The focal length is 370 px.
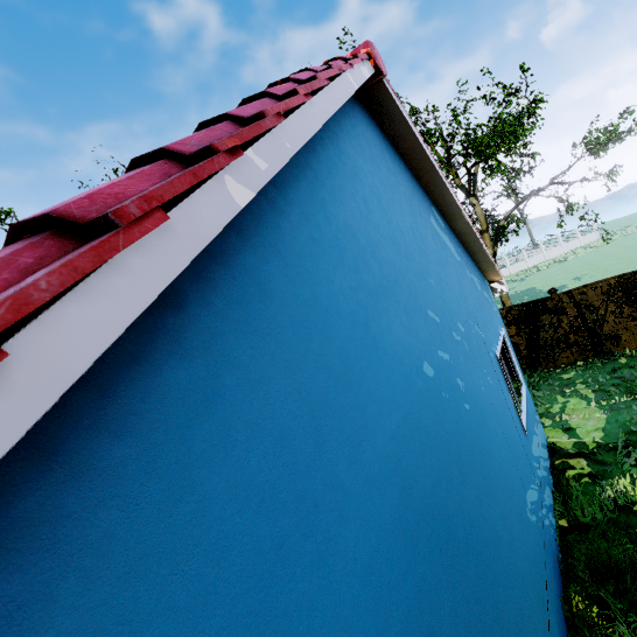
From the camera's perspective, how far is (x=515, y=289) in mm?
32499

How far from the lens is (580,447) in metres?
7.80

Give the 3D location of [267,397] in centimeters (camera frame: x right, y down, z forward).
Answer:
(-20, 31, 154)

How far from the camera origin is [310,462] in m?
1.64

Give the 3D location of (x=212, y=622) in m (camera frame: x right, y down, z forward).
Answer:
(-0.29, 0.85, 1.11)

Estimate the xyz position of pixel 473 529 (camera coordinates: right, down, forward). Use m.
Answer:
(1.22, 1.64, 2.98)

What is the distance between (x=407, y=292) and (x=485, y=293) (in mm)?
4811

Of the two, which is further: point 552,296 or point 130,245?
point 552,296

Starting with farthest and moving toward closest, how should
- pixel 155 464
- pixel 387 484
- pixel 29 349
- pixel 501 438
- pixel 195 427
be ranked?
pixel 501 438
pixel 387 484
pixel 195 427
pixel 155 464
pixel 29 349

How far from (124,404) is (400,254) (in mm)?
2922

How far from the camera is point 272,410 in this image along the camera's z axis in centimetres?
154

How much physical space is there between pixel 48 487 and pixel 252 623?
76 cm

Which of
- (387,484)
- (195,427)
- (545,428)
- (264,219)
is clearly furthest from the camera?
(545,428)

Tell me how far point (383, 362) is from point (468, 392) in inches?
79.8

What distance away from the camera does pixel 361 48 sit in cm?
360

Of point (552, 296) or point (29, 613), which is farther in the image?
point (552, 296)

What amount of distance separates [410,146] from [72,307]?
485cm

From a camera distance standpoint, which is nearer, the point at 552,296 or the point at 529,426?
the point at 529,426

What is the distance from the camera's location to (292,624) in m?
1.33

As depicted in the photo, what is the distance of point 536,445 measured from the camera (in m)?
6.80

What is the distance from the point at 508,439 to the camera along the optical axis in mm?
5003

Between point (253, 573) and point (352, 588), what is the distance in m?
0.60

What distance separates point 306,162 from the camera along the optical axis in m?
2.44
